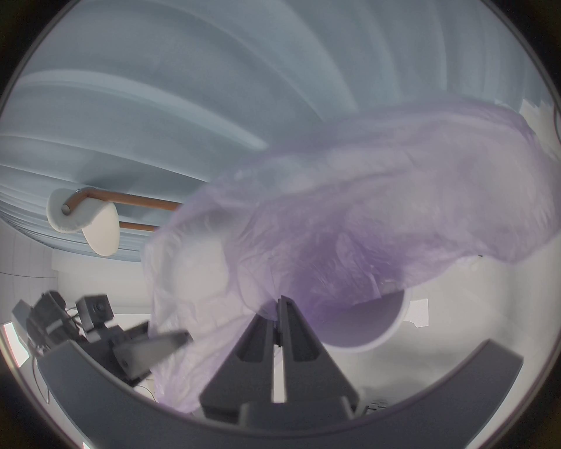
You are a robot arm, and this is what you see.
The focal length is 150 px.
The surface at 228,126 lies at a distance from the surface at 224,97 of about 5.4 centimetres.
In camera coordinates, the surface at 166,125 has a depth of 25.7 centimetres.
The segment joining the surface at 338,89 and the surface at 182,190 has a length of 53.0 centimetres.
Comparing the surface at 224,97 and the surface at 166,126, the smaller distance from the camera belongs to the surface at 224,97.
